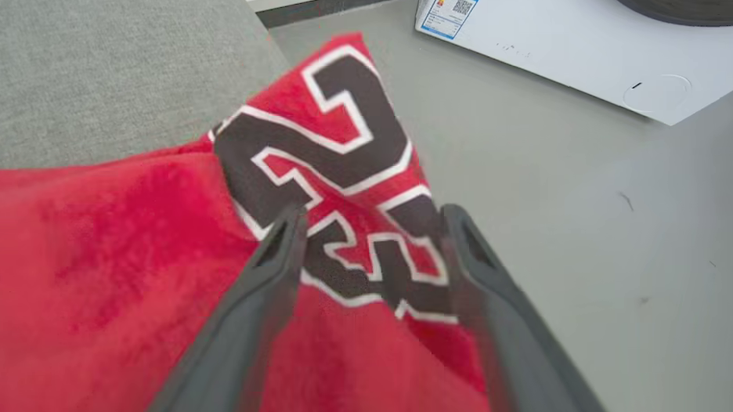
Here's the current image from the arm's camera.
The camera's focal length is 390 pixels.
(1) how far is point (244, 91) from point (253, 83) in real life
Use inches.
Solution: 0.3 inches.
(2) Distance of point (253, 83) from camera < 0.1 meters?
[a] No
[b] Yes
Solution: [a] No
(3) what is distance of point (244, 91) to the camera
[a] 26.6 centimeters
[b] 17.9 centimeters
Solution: [b] 17.9 centimeters
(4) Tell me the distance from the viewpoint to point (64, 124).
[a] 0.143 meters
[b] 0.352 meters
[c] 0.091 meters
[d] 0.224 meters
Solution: [a] 0.143 meters
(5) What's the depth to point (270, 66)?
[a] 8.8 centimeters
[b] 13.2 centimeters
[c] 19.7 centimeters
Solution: [c] 19.7 centimeters
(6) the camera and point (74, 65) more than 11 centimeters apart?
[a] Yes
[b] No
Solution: [a] Yes
